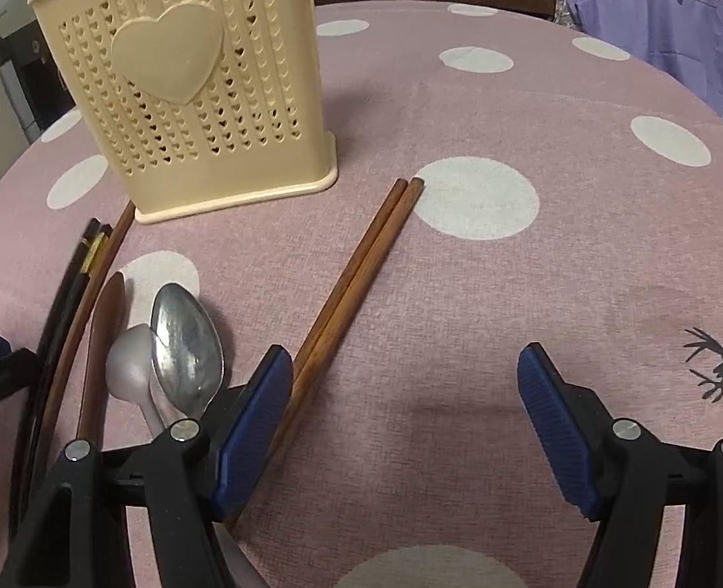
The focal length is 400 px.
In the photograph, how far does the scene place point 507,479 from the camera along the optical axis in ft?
0.399

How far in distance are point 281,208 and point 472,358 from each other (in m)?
0.131

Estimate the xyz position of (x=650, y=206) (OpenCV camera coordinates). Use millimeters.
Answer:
(167, -47, 185)

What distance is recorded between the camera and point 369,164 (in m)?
0.231

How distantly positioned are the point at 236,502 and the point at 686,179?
0.294 metres

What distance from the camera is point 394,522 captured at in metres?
0.119

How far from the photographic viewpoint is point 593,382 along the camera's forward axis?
13.6 cm

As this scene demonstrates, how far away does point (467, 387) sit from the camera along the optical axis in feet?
0.474

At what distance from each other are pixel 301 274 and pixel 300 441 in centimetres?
7.9

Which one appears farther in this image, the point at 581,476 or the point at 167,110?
the point at 167,110

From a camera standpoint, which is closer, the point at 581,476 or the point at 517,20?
the point at 581,476

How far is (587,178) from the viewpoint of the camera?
204 millimetres

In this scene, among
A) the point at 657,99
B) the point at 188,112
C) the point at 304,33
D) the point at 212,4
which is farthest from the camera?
the point at 657,99

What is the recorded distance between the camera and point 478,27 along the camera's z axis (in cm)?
37.7

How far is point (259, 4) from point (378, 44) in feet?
0.893

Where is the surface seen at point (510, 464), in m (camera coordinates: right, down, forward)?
(0.050, 0.061, 0.125)

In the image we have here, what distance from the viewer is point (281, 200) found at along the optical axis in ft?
0.724
